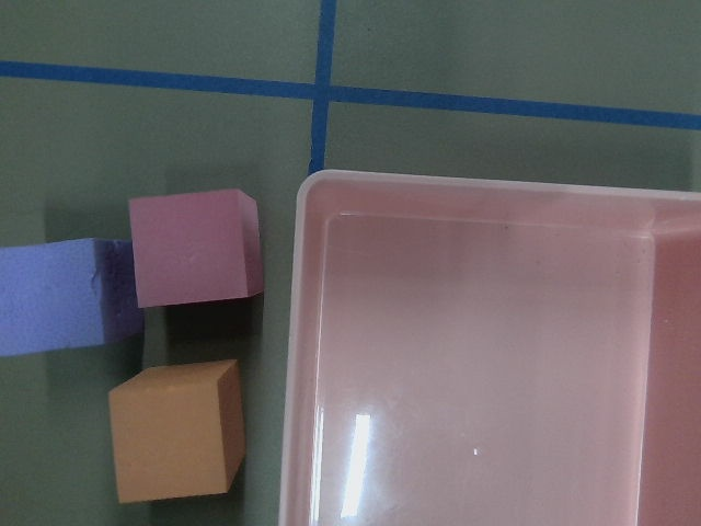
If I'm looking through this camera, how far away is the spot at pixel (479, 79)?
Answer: around 34.0 cm
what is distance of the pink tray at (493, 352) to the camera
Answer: around 34.1 cm
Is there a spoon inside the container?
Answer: No, there is no spoon inside the container.
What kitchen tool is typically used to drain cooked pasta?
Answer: A colander
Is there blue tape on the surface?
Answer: Yes, blue lines of tape cross on the surface.
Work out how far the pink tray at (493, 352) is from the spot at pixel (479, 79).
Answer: around 18.4 cm
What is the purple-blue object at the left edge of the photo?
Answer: A foam-like block
